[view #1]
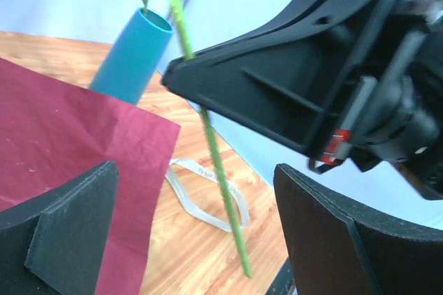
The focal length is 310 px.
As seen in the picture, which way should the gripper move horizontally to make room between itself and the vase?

Right

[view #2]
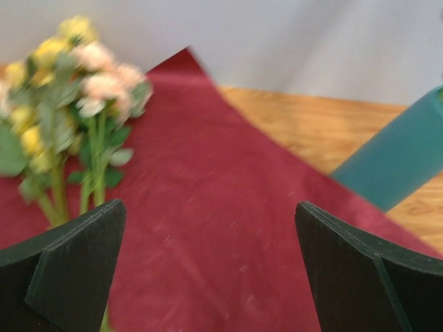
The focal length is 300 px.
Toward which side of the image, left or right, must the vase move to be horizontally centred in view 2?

Left

